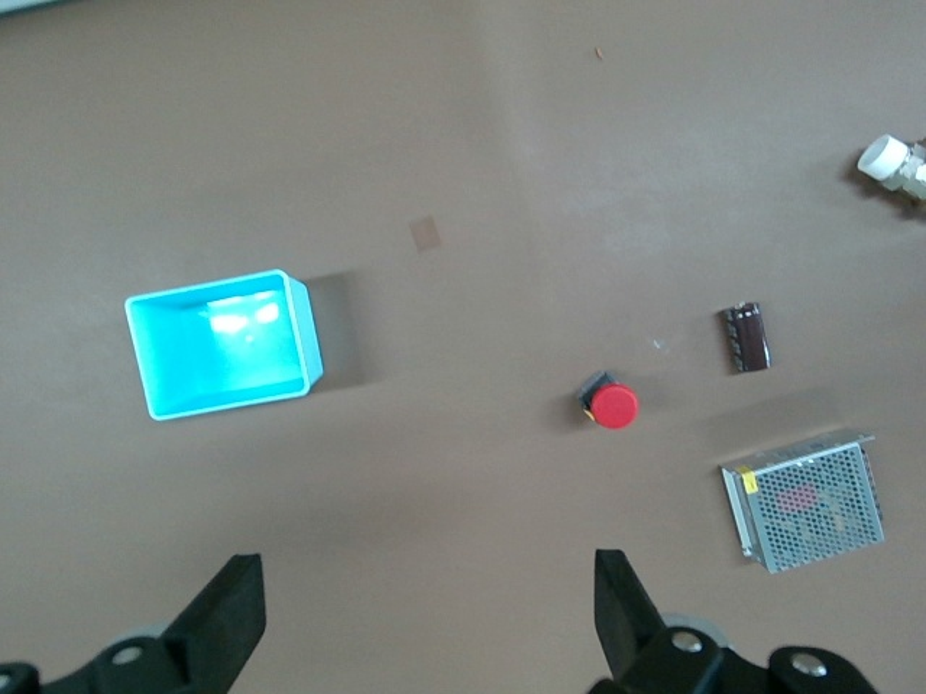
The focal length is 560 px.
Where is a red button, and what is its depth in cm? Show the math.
Position in the image: (615, 405)
Endpoints: (591, 406), (638, 406)
Span in pixels = 638 − 591 = 47 px
True span ≈ 4.0 cm
Distance from the camera = focal length × true span / span in pixels = 560 × 4.0 / 47 = 47.7 cm
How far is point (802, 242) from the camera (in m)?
0.52
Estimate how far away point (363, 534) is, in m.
0.56
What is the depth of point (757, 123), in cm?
51.5
